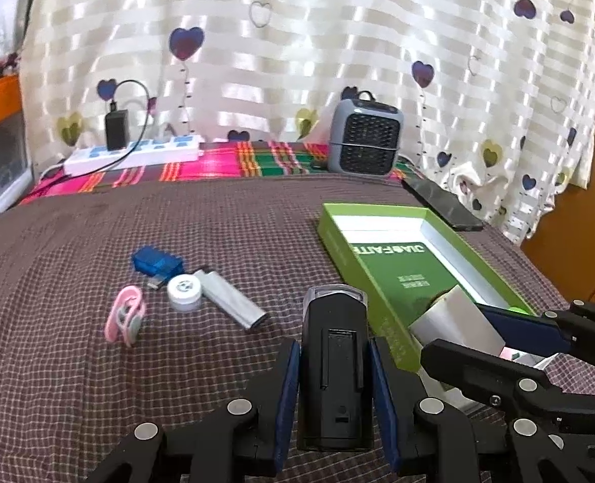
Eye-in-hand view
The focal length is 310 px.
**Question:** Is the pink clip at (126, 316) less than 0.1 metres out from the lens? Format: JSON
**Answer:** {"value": false}

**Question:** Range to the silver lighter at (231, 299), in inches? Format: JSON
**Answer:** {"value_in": 9.4}

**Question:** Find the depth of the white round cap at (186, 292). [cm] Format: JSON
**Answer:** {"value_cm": 22.6}

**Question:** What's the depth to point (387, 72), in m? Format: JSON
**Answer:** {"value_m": 0.572}

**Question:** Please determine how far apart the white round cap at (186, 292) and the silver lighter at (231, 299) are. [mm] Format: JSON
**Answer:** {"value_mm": 37}

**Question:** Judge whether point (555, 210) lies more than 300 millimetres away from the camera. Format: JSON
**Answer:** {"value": true}

